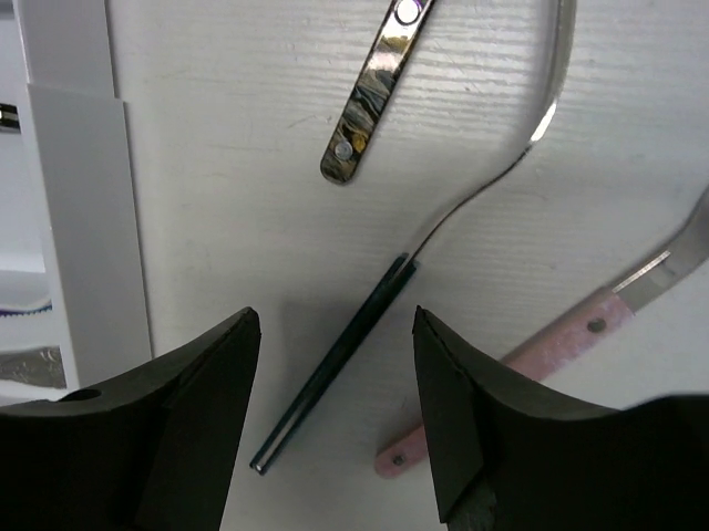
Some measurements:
Query: Would you say the spot at pixel (x=110, y=403) lies more than 30 millimetres from where the camera is?
Result: yes
Query: I'd like to know which is nearer the camera: the spot at pixel (x=73, y=172) or the spot at pixel (x=38, y=316).
Result: the spot at pixel (x=73, y=172)
Query: distance from camera to the spot at pixel (x=295, y=228)? Roughly is fine. Spell it out.
Result: one hundred sixty-four millimetres
Query: camera to the spot at pixel (x=349, y=173) distance pls
Roughly is fine. Spell it out.
Result: one hundred forty-nine millimetres
Query: Distance of the spot at pixel (x=521, y=194) from the lens? Roughly is fine. Spell it out.
Result: one hundred fifty millimetres
Query: Tell me how far into the scene the spot at pixel (x=62, y=95) sits, measured from the camera. Roughly is fine. Spell it out.
Result: one hundred thirty-two millimetres
